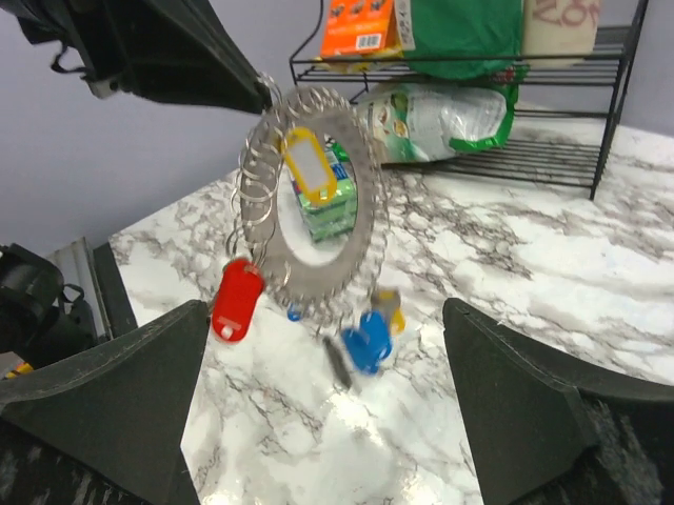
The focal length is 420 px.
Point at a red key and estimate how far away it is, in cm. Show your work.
Location: (242, 286)
Edge pixels: (226, 342), (248, 261)
Span in the image = √((248 - 226)² + (342 - 261)²) = 84 px
Actual span ≈ 4.9 cm
Distance from the camera = focal length · actual span / span in the image = 420 · 4.9 / 84 = 24.5 cm
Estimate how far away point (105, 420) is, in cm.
8.5
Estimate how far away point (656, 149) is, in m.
0.538
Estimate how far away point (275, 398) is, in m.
0.399
